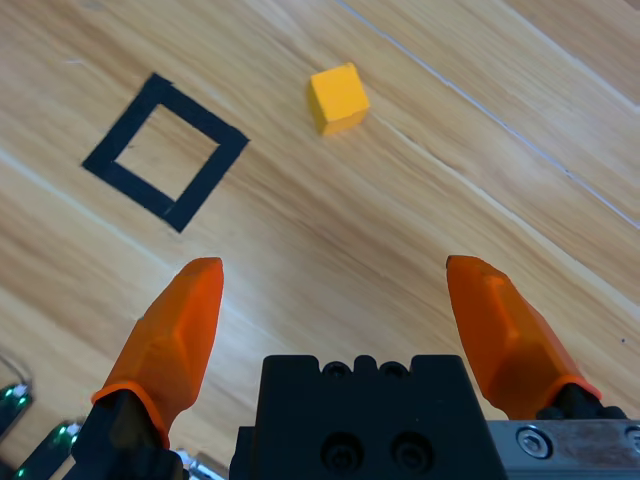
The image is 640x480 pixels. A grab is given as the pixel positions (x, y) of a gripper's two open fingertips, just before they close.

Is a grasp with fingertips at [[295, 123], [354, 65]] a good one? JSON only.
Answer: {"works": true}

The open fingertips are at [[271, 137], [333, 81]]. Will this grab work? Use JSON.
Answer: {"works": false, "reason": "finger_hits_object"}

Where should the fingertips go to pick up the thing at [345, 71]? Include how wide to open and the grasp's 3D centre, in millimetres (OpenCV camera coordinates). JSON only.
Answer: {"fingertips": [[326, 61], [343, 154]], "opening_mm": 85, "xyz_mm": [14, -124, 345]}

